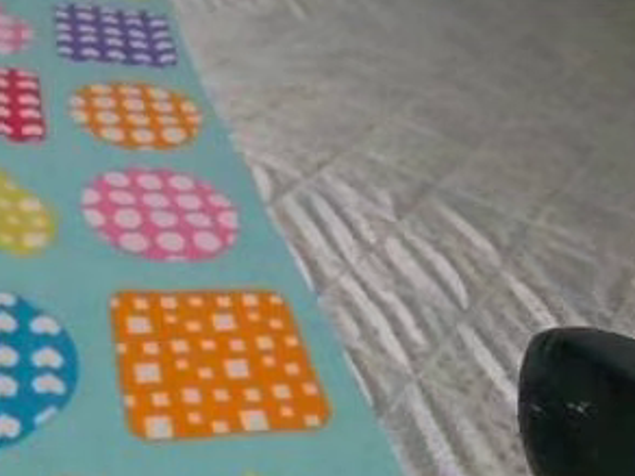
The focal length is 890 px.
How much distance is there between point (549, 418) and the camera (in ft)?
0.325

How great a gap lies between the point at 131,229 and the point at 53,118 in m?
0.172

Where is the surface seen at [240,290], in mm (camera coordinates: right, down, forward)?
(-58, 39, 650)

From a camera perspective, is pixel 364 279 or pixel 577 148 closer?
pixel 364 279

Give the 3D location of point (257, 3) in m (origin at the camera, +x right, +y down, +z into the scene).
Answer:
(-0.079, -0.301, 1.152)

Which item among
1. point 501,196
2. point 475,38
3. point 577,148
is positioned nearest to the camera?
point 501,196

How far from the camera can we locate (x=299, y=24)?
3.681 feet

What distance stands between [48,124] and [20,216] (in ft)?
0.467

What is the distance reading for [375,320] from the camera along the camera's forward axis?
0.665 m

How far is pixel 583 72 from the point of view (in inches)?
48.71

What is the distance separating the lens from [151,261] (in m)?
0.648

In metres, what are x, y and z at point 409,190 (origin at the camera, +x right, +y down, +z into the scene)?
(0.083, -0.043, 0.844)

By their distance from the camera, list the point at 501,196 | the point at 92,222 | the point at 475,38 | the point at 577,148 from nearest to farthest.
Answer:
the point at 92,222 < the point at 501,196 < the point at 577,148 < the point at 475,38

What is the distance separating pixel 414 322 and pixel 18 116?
15.35 inches

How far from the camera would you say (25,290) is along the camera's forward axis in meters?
0.585

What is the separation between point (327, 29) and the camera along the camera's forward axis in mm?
1141

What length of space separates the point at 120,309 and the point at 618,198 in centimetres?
56.3

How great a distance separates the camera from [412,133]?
948mm

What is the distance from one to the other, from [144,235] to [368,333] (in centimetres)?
18.6

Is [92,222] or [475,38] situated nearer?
[92,222]

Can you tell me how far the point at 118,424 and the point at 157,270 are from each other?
0.159 metres

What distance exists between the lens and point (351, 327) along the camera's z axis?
65.0 cm

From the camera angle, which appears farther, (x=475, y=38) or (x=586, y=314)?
(x=475, y=38)
